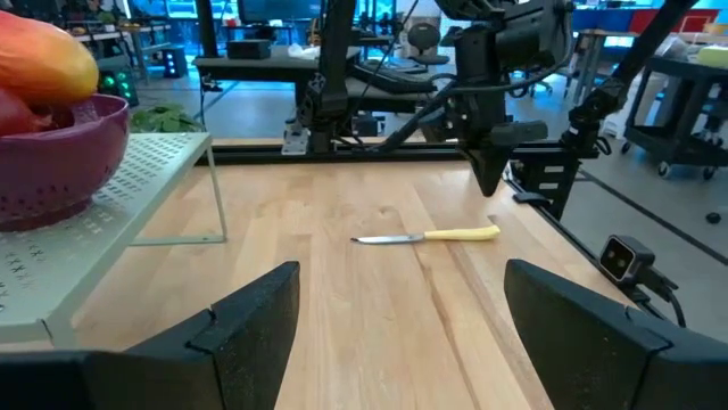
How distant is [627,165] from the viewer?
10.447ft

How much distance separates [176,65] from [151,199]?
5.47 metres

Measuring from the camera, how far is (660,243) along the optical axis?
2099 mm

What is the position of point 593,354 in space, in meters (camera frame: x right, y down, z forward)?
(0.043, 0.028, 0.070)

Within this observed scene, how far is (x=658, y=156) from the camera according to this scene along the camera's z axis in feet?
9.98

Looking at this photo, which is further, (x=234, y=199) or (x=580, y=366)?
(x=234, y=199)

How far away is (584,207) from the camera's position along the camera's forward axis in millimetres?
2469

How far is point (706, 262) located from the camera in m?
1.95

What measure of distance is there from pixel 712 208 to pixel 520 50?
3044mm

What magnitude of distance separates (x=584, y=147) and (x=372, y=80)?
642mm

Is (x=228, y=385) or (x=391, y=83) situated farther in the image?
(x=391, y=83)

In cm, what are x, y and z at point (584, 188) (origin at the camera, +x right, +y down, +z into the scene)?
(163.3, -15.4, 275.0)

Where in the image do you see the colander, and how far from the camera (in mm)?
[57, 160], 211 mm

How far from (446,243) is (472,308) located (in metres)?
0.13

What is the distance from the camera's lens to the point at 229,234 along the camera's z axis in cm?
53.4

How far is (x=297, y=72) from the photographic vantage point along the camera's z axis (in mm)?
1164

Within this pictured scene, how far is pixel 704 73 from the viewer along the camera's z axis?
2643mm

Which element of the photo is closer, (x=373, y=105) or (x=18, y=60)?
(x=18, y=60)
